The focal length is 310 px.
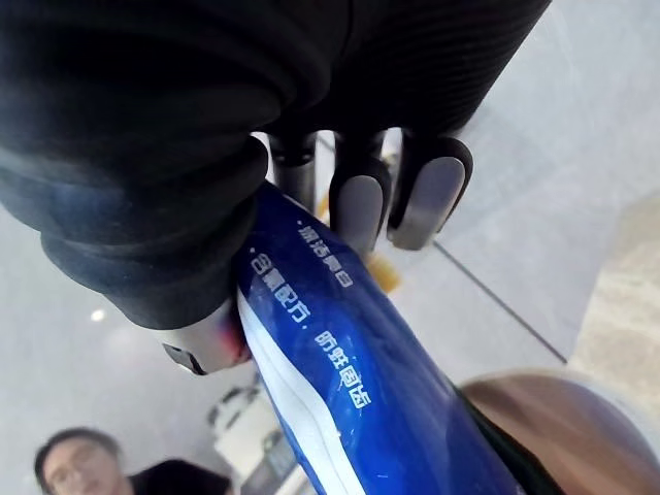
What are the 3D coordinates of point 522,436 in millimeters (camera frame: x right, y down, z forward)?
(98, 87, 152)

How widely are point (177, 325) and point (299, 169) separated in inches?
2.46

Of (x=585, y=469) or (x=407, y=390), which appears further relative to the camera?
(x=585, y=469)

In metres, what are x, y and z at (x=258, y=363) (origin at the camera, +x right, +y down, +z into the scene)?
(-0.017, 0.027, 0.081)

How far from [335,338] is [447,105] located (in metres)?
0.064

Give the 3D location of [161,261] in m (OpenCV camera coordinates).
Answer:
(-0.034, 0.000, 0.067)

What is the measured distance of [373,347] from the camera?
7.5 cm

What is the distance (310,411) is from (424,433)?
27mm

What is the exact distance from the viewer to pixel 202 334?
0.082m

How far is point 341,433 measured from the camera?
0.074 metres

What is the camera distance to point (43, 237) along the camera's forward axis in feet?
0.215

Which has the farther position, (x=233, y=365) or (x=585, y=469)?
(x=585, y=469)

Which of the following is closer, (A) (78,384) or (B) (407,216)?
(B) (407,216)

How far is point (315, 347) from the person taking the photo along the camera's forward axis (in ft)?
0.249

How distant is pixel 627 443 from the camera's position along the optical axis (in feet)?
0.480

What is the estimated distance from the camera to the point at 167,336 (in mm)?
80

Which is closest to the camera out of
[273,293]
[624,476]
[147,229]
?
[147,229]

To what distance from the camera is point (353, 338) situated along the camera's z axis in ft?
0.246

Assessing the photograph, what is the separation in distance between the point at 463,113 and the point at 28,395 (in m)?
1.325

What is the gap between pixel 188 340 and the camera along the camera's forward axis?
0.082 meters

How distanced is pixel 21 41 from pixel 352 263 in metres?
0.073

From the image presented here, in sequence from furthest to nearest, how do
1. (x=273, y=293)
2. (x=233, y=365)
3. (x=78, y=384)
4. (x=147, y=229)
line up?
(x=78, y=384) → (x=233, y=365) → (x=273, y=293) → (x=147, y=229)
